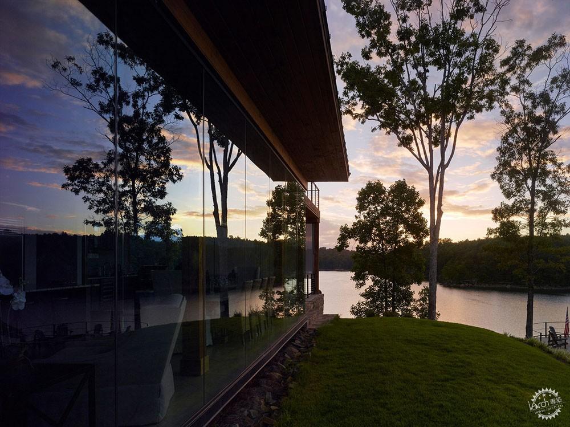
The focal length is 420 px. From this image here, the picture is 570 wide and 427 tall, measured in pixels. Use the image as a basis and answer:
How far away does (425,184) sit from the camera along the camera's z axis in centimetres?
2469

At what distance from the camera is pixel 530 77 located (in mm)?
19328

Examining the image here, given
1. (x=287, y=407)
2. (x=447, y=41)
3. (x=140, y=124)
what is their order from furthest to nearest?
(x=447, y=41) → (x=287, y=407) → (x=140, y=124)

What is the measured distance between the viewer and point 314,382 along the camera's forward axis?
5250mm

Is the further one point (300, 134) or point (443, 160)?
point (443, 160)

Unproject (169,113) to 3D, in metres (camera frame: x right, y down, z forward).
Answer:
(-0.80, -0.69, 2.92)

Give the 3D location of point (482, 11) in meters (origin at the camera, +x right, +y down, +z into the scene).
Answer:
(6.66, -6.80, 14.23)

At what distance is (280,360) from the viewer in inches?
249

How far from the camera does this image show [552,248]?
766 inches

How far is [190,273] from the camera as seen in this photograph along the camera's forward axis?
3193mm

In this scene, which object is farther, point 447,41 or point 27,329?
point 447,41

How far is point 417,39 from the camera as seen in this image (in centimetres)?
1445

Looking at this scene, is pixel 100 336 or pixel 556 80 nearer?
pixel 100 336

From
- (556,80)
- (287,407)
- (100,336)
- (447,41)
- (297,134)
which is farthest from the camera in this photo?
(556,80)

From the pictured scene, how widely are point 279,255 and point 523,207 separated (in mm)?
17392

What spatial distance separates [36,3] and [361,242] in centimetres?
2116

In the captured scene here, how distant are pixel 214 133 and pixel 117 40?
1611 mm

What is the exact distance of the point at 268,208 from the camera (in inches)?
250

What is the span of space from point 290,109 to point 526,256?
19.1m

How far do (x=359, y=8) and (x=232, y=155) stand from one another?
40.5 feet

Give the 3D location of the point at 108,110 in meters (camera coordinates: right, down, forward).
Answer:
(-0.91, -0.53, 2.18)

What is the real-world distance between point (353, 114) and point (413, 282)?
983 centimetres

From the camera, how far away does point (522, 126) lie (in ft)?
65.0
